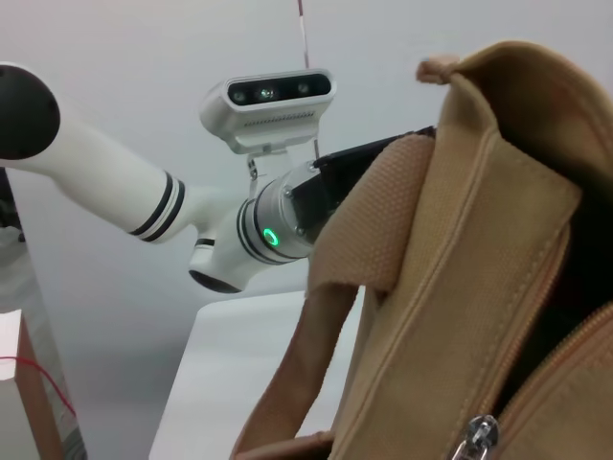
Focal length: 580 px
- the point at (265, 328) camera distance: 74.3 cm
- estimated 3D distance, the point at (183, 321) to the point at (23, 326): 84.5 cm
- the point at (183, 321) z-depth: 83.4 cm
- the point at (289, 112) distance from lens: 46.3 cm
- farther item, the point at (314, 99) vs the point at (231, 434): The point at (231, 434)
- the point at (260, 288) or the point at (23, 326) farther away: The point at (23, 326)
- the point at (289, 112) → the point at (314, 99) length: 2.3 cm
